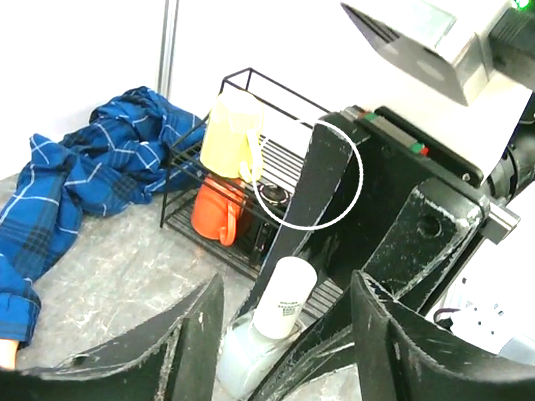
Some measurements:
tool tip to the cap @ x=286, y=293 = 0.4 centimeters
